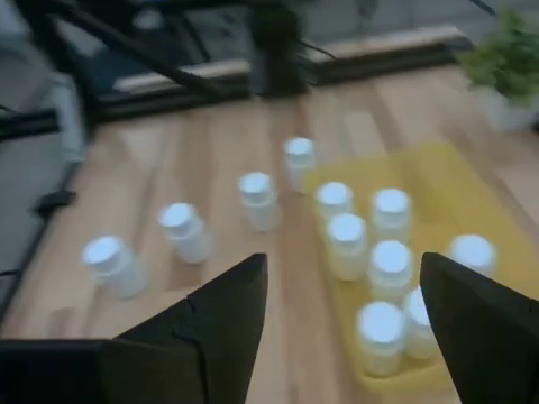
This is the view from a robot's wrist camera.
If you numbered the cap seen at <381, 321> and the bottle seen at <179, 219> from right to left, which would get number 1: the cap seen at <381, 321> or the bottle seen at <179, 219>? Answer in JSON. Answer: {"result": "the cap"}
For a person standing opposite the camera and facing it, which side of the bottle seen at <179, 219> is the cap seen at <381, 321> on from their point of view, right or left? Answer in JSON. Answer: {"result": "left"}
With col = int(2 * x / width), which index would the tray seen at <458, 208> get, column 1 or column 0? Answer in JSON. Answer: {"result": "column 1"}
Looking from the bottom of the picture upward, is the bottle seen at <179, 219> seen later than the cap seen at <381, 321>? Answer in JSON. Answer: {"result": "yes"}
